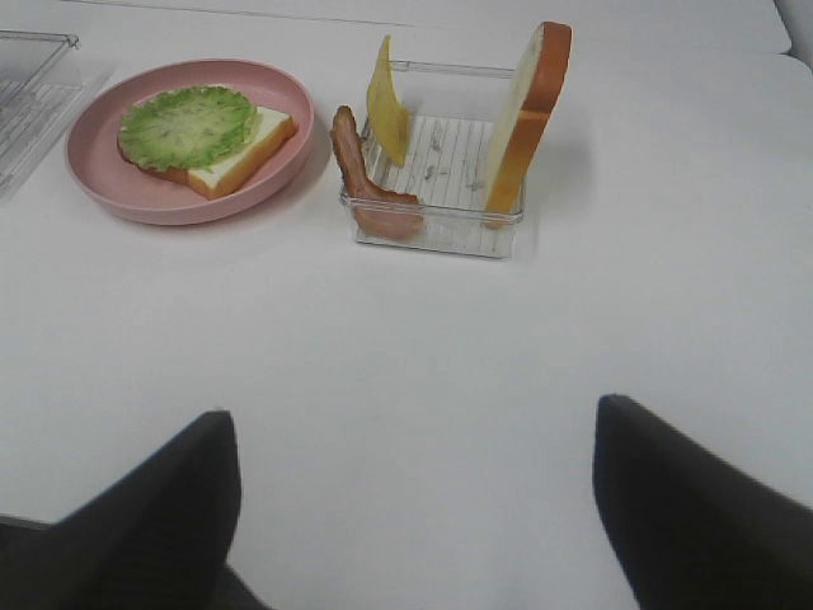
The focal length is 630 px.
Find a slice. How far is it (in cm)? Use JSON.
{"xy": [537, 81], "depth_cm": 41.1}
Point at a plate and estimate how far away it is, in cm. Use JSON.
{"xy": [140, 197], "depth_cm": 51.4}
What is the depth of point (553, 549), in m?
0.341
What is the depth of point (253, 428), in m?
0.389
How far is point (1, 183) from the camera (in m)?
0.537
